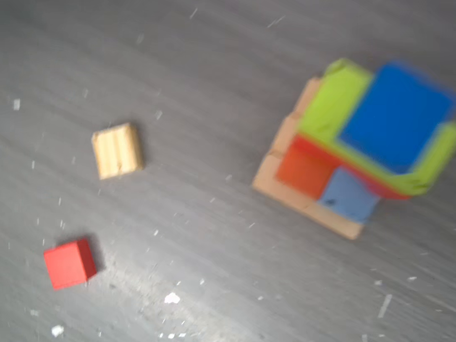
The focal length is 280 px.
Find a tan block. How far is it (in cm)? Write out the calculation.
Position in the image: (117, 148)
Edge pixels: (95, 155), (139, 145)
Apparent span = sqrt((139 - 95)**2 + (155 - 145)**2) = 45 px
Physical span ~ 3.3 cm
Distance = focal length * physical span / apparent span = 280 * 3.3 / 45 = 20.5 cm
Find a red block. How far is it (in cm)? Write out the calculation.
Position in the image: (69, 259)
Edge pixels: (48, 270), (92, 258)
Apparent span = sqrt((92 - 48)**2 + (270 - 258)**2) = 46 px
Physical span ~ 3.6 cm
Distance = focal length * physical span / apparent span = 280 * 3.6 / 46 = 21.9 cm
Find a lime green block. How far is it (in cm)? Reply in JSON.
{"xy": [347, 80], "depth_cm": 12.0}
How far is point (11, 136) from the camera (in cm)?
23.5
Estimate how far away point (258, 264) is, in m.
0.207
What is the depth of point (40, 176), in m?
0.233
